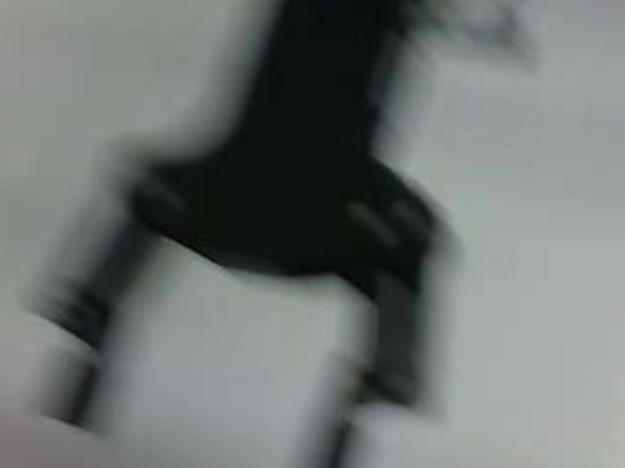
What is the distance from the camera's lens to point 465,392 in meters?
0.505

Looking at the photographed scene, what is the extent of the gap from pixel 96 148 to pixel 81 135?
1.3cm

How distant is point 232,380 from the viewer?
0.489 meters

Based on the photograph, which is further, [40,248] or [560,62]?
[560,62]

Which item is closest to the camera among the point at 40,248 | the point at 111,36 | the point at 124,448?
the point at 124,448

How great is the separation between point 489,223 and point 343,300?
0.323 feet

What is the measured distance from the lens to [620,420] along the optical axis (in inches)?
19.95

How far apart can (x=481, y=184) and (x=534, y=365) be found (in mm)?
121

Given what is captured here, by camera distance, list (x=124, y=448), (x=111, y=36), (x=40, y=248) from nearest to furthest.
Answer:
(x=124, y=448), (x=40, y=248), (x=111, y=36)

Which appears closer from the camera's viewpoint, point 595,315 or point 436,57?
point 595,315

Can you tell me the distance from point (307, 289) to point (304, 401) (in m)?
0.066

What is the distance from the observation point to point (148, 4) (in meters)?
0.685

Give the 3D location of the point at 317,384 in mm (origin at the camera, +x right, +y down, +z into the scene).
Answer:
(2, 65, 494)

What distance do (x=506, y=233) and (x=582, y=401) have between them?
104 mm

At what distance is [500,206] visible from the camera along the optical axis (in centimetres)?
59.7

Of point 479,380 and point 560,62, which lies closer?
point 479,380

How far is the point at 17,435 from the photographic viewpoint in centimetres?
45.2

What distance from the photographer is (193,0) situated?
69.4 centimetres

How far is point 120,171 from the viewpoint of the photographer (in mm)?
575

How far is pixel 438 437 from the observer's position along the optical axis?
1.589ft

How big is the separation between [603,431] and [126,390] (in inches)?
8.00

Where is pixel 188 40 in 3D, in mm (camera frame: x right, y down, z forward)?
(-73, -114, 664)

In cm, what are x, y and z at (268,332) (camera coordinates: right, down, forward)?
(-2.0, 4.4, 51.2)
